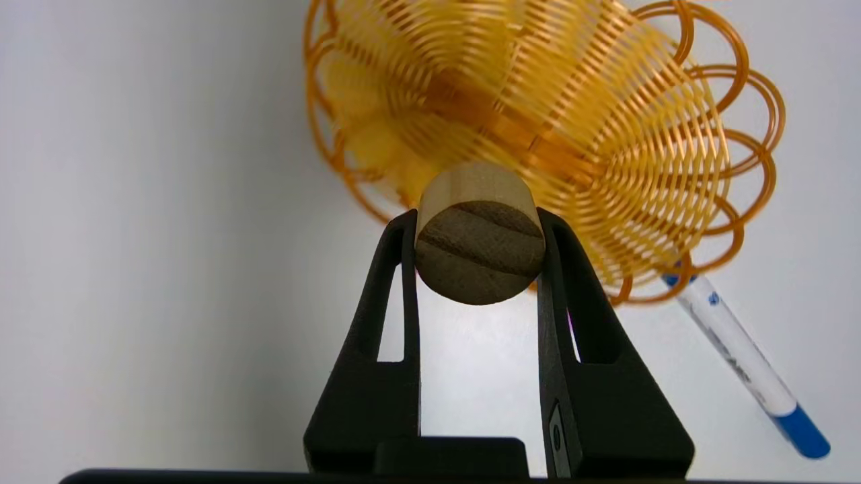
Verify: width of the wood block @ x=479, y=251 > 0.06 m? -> No
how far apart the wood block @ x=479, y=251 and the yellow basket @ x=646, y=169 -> 0.118 m
